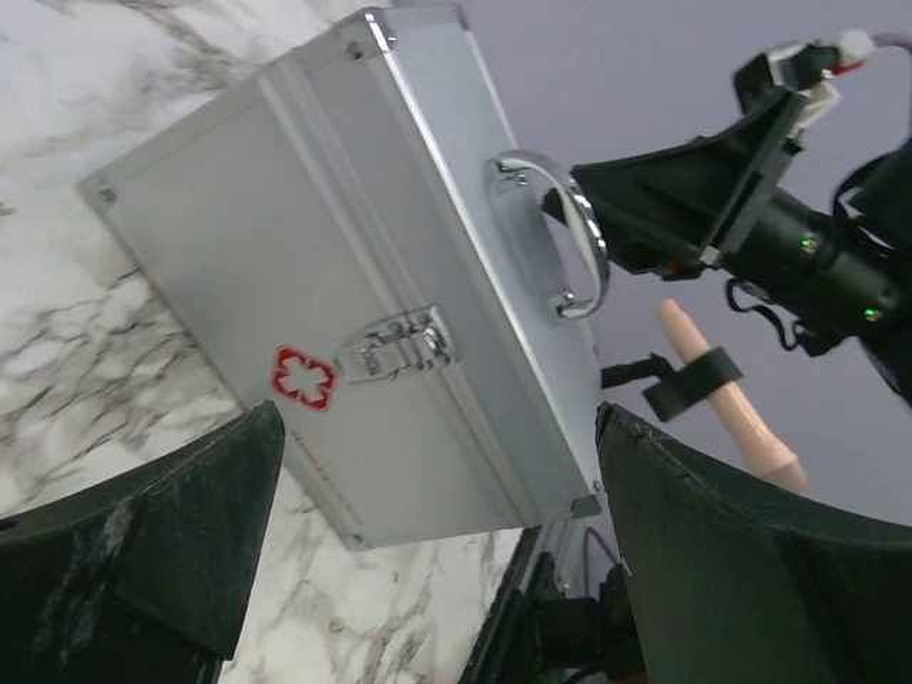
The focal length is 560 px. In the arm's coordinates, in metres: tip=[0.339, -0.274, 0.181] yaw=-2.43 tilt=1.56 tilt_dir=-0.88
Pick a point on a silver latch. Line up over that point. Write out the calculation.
Silver latch: at (409, 342)
Where the gripper would land: (67, 527)
Error right in the image: about 0.052 m
Error up in the image: about 0.082 m
Image right, in the arm's axes = (cos(yaw), sin(yaw)) = (cos(-2.43), sin(-2.43)) = (-0.757, -0.653)
Image up, in the arm's axes = (-sin(yaw), cos(yaw)) = (0.653, -0.757)
Move = error right * image right + error up * image up = 0.052 * (-0.757, -0.653) + 0.082 * (0.653, -0.757) = (0.014, -0.096) m
Target = tip + move = (0.339, -0.274) + (0.014, -0.096) = (0.353, -0.370) m
Distance to move = sqrt(0.014^2 + (-0.096)^2) = 0.097 m
Lined up before the move (within 0.02 m)? 0.097 >= 0.02, so no
